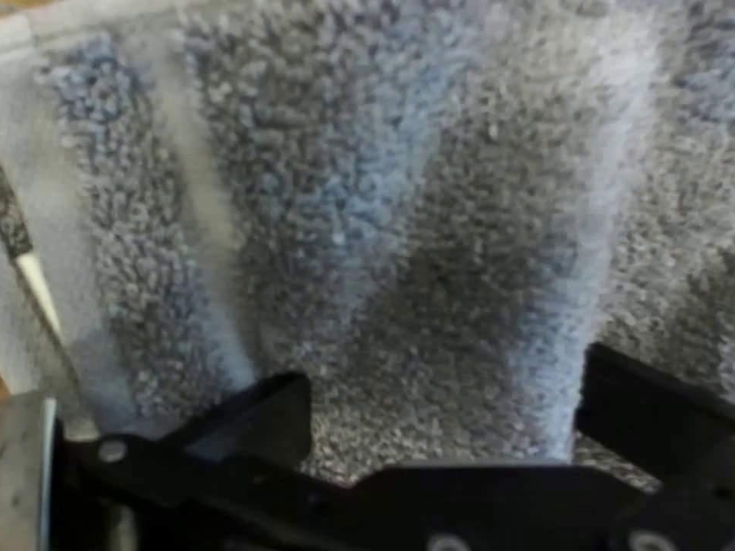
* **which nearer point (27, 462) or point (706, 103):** Point (27, 462).
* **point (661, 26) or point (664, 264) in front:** Point (661, 26).
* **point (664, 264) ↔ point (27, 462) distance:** 14.4 centimetres.
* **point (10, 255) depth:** 11.6 centimetres.
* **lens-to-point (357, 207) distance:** 11.8 centimetres.
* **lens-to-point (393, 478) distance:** 8.4 centimetres.
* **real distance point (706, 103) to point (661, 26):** 2.1 centimetres.
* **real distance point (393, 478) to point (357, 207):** 5.6 centimetres.
